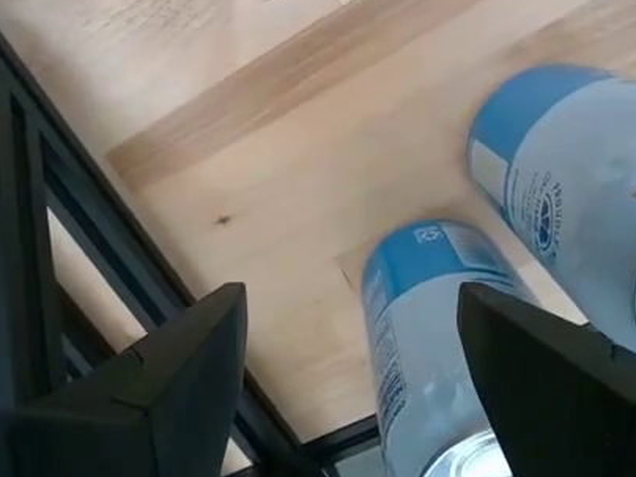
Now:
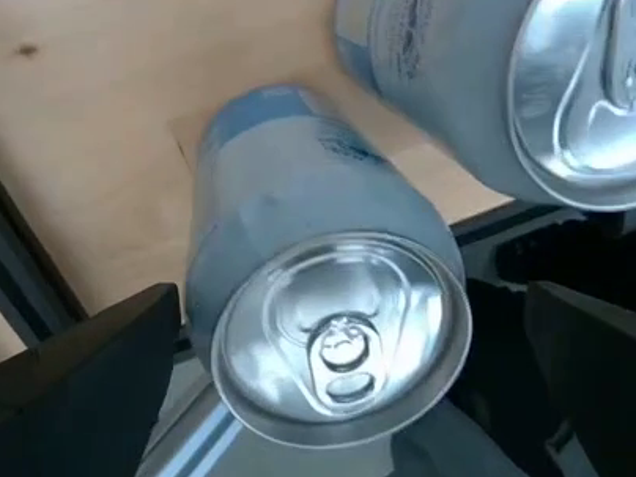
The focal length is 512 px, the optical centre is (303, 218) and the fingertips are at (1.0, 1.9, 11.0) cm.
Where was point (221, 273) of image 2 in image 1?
[412, 443]
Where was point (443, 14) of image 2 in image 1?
[573, 237]
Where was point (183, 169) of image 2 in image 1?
[349, 293]
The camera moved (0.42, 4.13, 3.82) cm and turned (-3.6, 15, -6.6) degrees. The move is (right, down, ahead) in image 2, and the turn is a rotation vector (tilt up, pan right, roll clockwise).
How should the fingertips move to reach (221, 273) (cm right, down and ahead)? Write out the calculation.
In image 1: (412, 443)
Lens distortion: small
Corrected for the turn = (412, 443) rotated by (3.6, -15, 6.6) degrees = (252, 406)
Shift in y = 406 - 273 = 133 px
Pixels from centre = 406 - 218 = 188 px
Depth = (focal length * move down - pixels from centre * move ahead) / shift = (512 * 4.13 - 188 * 3.82) / 133 = (2114.56 - 718.16) / 133 = 1396.4 / 133 = 10.5 cm
Right of the camera = (x - centre x) * depth / focal length = (221 - 303) * 10.5 / 512 = -1.7 cm
Down from the camera = (y - centre y) * depth / focal length = (273 - 218) * 10.5 / 512 = 1.1 cm
Offset = (right, down, depth) - fingertips = (-1.7, 1.1, 10.5) - (1.0, 1.9, 11.0) = (-2.7, -0.8, -0.5) cm
Between the fingers? maybe
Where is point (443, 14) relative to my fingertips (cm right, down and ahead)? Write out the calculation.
In image 1: (573, 237)
Lens distortion: small
Corrected for the turn = (573, 237) rotated by (3.6, -15, 6.6) degrees = (418, 225)
Shift in y = 225 - 14 = 211 px
Pixels from centre = 225 - 218 = 7 px
Depth = (focal length * move down - pixels from centre * move ahead) / shift = (512 * 4.13 - 7 * 3.82) / 211 = (2114.56 - 26.74) / 211 = 2087.82 / 211 = 9.9 cm
Right of the camera = (x - centre x) * depth / focal length = (443 - 303) * 9.9 / 512 = 2.7 cm
Down from the camera = (y - centre y) * depth / focal length = (14 - 218) * 9.9 / 512 = -3.9 cm
Offset = (right, down, depth) - fingertips = (2.7, -3.9, 9.9) - (1.0, 1.9, 11.0) = (1.7, -5.8, -1.1) cm
Between the fingers? no
